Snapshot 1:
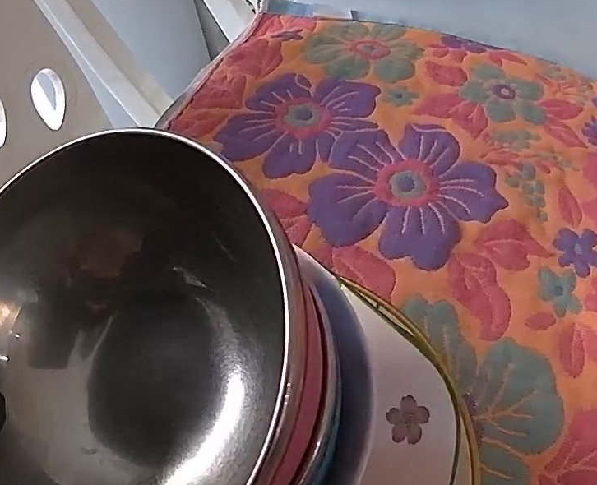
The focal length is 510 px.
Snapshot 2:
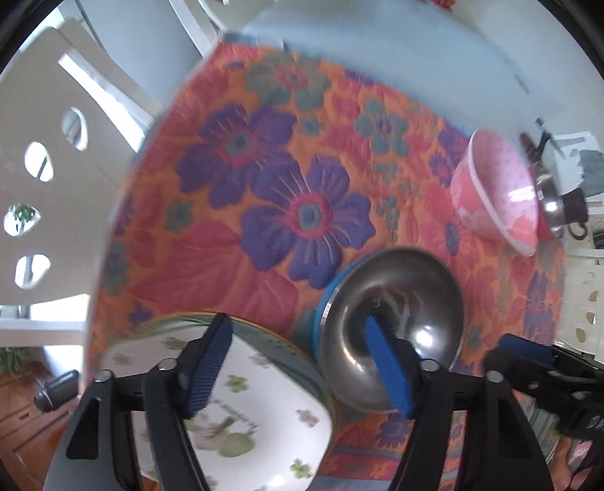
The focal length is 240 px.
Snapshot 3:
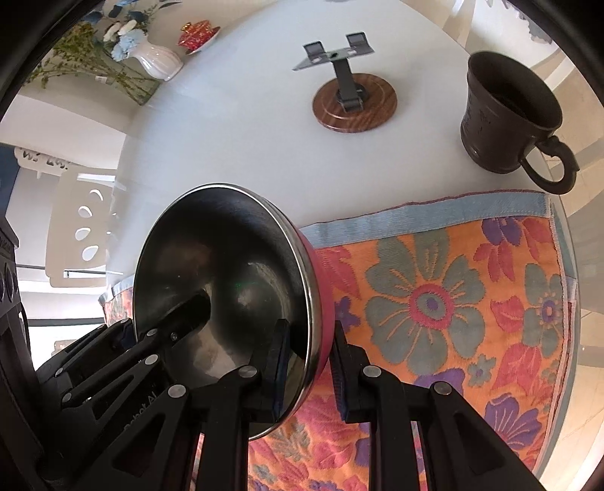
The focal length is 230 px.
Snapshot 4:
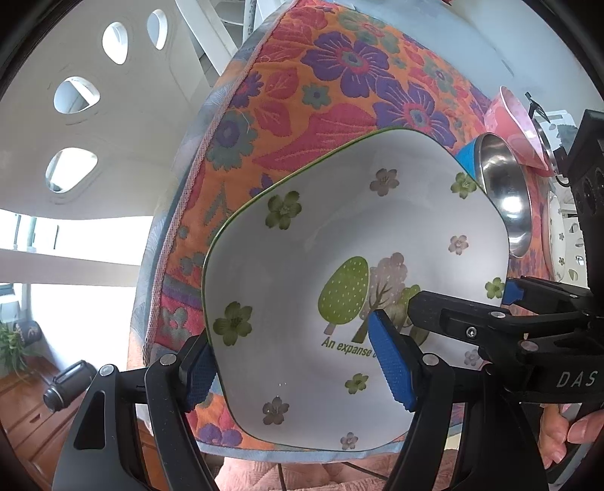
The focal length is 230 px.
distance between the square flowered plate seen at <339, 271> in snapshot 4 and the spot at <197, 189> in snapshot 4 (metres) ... 0.11
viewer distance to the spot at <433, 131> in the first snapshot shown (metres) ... 0.33
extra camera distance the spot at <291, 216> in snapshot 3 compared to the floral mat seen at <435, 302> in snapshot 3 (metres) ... 0.06
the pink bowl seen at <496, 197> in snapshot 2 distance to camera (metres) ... 0.24
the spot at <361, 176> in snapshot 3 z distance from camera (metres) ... 0.20
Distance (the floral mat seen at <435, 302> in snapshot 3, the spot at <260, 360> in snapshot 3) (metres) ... 0.14
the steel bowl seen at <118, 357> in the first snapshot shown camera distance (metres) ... 0.16
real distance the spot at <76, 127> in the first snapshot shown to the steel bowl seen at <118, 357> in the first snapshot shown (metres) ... 0.32
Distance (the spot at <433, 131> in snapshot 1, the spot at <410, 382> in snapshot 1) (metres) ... 0.20
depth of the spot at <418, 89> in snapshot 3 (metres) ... 0.18
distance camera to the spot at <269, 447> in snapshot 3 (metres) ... 0.20
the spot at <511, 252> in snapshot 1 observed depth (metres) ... 0.26
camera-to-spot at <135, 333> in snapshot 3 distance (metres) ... 0.12
